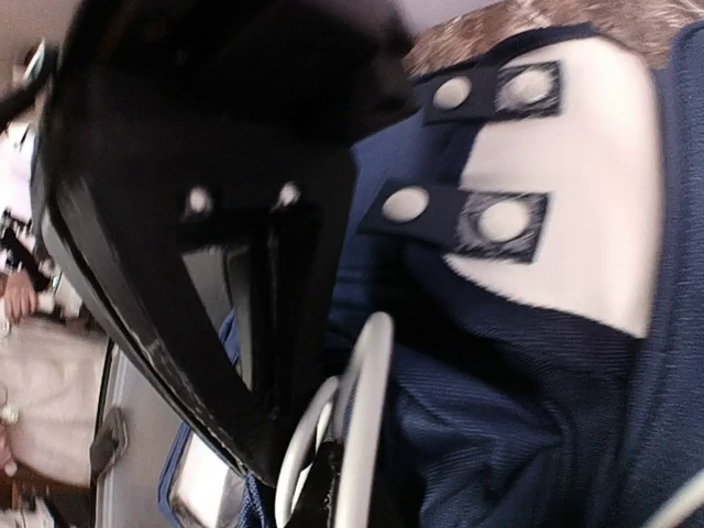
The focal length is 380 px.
Query: How far does the point at column 292, row 69 lie from the point of view of this shot, in meters? Leave out the unit.
Result: 0.063
Query: Is it the point at column 138, row 436 or the point at column 539, row 162 that's farther from the camera?
Result: point at column 138, row 436
Query: Depth to the point at column 252, row 295, please. Report lengths in meters. Leave out the unit.
Result: 0.095
Query: Which is nearer to the camera, would you say: the point at column 273, row 134 or the point at column 582, row 140?
Result: point at column 273, row 134
Query: Looking at this photo, what's the depth of the point at column 575, row 296, in meters? Leave out the unit.
Result: 0.078
